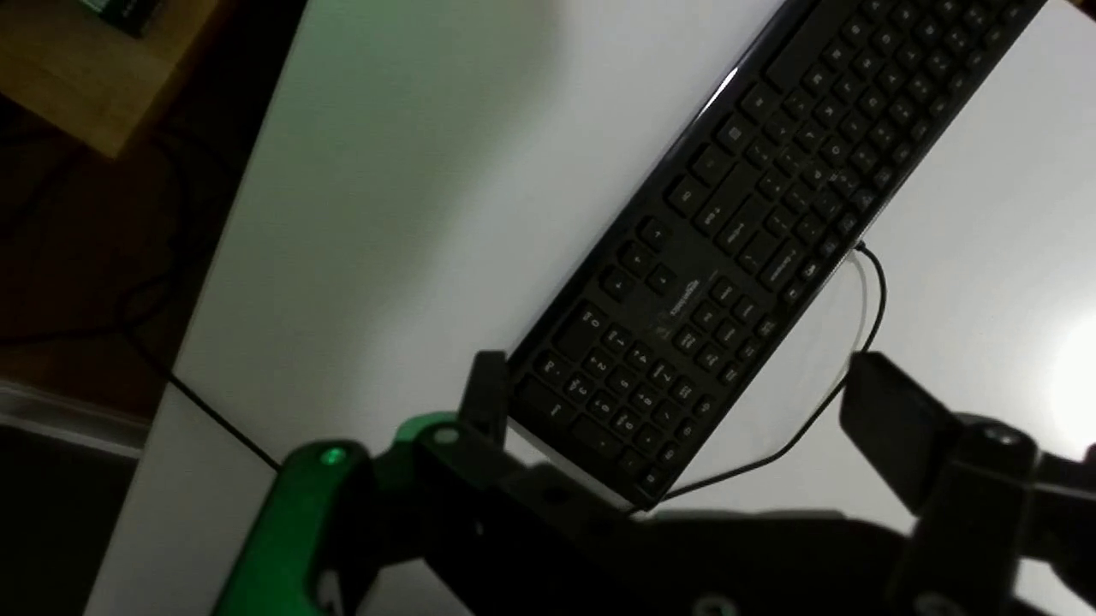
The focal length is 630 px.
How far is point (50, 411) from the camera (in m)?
1.030
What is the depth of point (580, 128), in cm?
37.1
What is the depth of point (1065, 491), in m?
0.110
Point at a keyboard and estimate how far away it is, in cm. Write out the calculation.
Position in the image: (668, 319)
Endpoints: (681, 135), (842, 258)
Apparent size = sqrt((842 - 681)^2 + (258 - 135)^2) = 203 px
True size: about 13.3 cm
Distance from the camera = focal length * true size / apparent size = 630 * 13.3 / 203 = 41.3 cm
